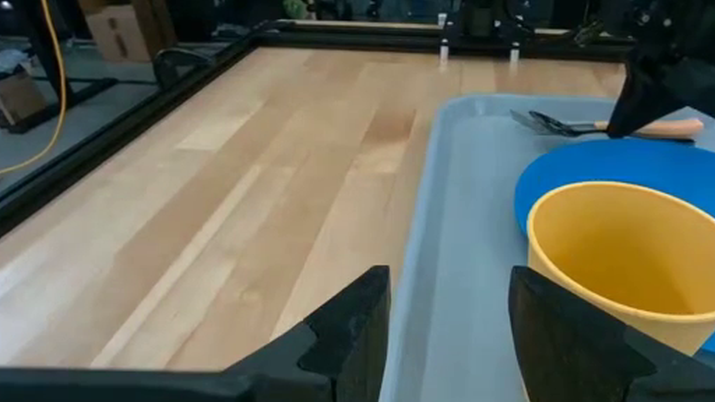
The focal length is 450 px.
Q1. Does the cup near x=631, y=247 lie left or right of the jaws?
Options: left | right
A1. right

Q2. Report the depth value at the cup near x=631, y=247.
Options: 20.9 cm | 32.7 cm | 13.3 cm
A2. 20.9 cm

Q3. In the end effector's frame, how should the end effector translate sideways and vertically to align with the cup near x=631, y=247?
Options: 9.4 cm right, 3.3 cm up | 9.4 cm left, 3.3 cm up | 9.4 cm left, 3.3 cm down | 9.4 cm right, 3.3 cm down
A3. 9.4 cm right, 3.3 cm down

